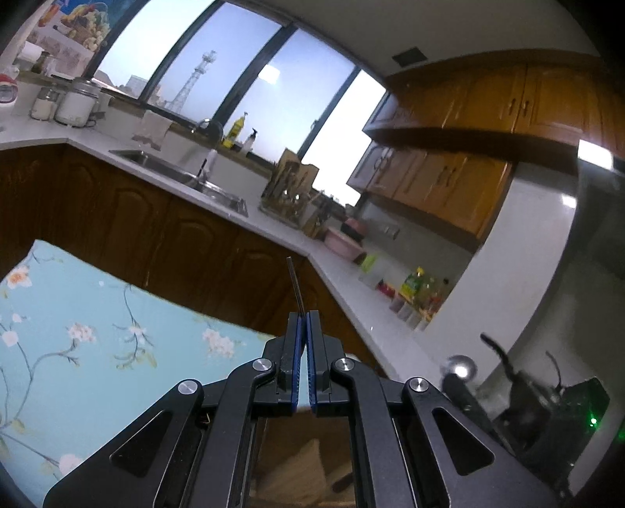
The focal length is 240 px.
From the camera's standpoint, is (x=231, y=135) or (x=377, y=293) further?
(x=231, y=135)

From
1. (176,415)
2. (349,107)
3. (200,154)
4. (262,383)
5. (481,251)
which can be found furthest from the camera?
(349,107)

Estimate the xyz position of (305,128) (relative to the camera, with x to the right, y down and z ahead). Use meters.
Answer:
(0.033, -0.971, 1.644)

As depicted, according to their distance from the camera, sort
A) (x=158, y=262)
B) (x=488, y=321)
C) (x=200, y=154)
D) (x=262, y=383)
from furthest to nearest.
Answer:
(x=200, y=154)
(x=158, y=262)
(x=488, y=321)
(x=262, y=383)

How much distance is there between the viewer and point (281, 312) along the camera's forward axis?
4.005 feet

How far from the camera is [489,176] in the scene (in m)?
0.715

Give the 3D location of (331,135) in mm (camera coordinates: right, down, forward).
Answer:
(234, -946, 1697)

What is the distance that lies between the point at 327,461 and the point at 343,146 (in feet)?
6.351

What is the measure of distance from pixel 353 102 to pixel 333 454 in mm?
2085

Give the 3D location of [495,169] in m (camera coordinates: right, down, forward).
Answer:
(0.793, -0.357, 0.692)

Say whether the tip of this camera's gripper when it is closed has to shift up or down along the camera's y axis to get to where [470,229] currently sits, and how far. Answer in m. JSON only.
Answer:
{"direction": "up", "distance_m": 0.136}

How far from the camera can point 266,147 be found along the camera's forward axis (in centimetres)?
161.7

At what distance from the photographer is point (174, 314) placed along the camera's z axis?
377 mm

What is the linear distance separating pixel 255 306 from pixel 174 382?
0.991 meters

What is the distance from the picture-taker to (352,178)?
5.563 feet

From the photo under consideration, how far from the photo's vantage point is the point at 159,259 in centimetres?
101.1

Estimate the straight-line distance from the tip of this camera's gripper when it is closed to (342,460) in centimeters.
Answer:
17.2

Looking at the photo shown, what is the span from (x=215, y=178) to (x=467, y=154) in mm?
1444

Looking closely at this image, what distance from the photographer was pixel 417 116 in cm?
108.9

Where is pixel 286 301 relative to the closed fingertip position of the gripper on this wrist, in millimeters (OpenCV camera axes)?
(-76, 194, 1092)

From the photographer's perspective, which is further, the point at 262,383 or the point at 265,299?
the point at 265,299

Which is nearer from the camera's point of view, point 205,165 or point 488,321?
point 488,321

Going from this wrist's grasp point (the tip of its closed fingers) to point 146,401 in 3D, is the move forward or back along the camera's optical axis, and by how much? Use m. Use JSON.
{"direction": "forward", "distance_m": 0.077}

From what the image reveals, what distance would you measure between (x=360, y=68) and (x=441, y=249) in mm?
1585

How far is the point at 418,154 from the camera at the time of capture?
1151 millimetres

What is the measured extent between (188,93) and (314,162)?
1112mm

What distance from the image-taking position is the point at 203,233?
1.030m
